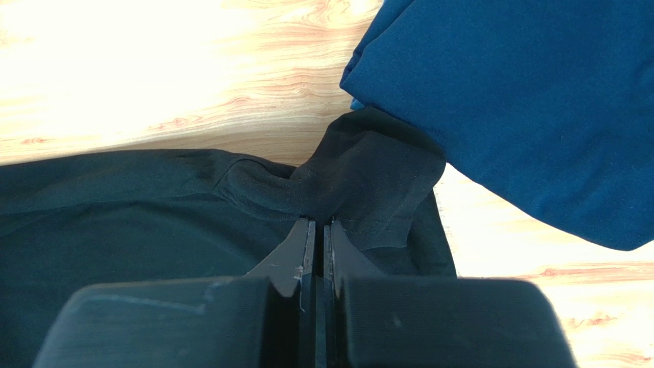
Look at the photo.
Along the viewing direction, how far away is the spot at <382, 178>? Reply in plain English. Answer: It's about 19.6 cm away.
If I drew a straight line from the spot at <384, 253> to the spot at <382, 178>, how long would it be? Reply in plain English. Answer: About 11.6 cm apart.
The spot at <21, 63> — depth? Reply in plain English. Answer: Roughly 30.8 cm.
Give me the direct distance from the spot at <21, 63> to the spot at <432, 69>. Reply in plain English. Answer: 37.0 cm or so.
How far is the spot at <114, 325> from where the picture was taken? Reply in plain English. Answer: About 3.2 cm from the camera.
What depth would a depth sensor at the camera report for the spot at <370, 50>? Reply in plain English. Answer: Depth: 20.6 cm.
